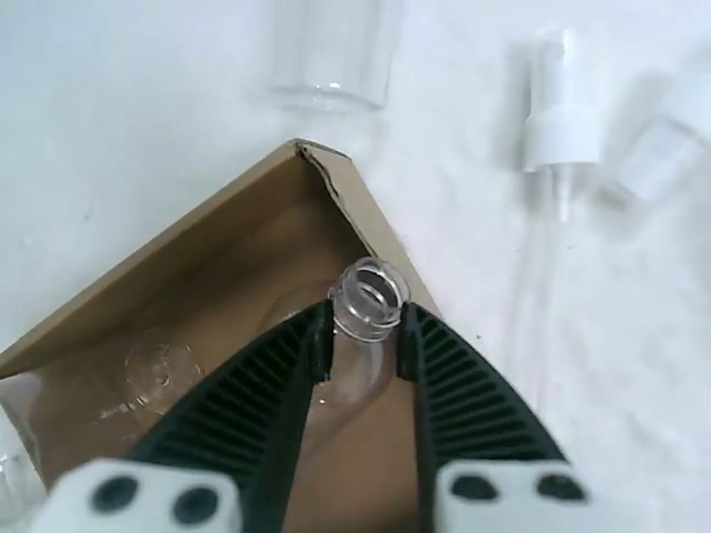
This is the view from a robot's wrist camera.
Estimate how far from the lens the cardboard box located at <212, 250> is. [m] 0.202 metres
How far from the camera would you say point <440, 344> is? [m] 0.119 metres
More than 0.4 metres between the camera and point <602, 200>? no
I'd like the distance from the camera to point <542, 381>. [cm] 18.7 centimetres
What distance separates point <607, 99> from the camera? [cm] 17.3 centimetres
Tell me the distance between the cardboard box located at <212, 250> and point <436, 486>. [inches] 5.9 inches
